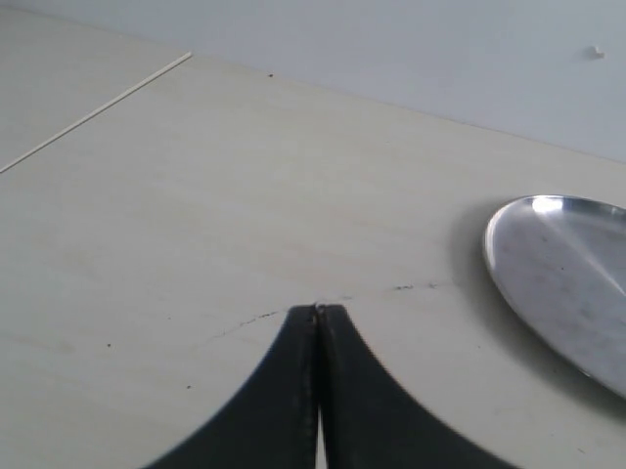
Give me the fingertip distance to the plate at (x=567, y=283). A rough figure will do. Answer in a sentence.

Measured from the fingertips, the plate at (x=567, y=283) is 37 cm away.

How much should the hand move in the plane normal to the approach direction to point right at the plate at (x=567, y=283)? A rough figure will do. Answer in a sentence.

The alignment correction needed for the plate at (x=567, y=283) in the tool frame is 22 cm right and 13 cm down.

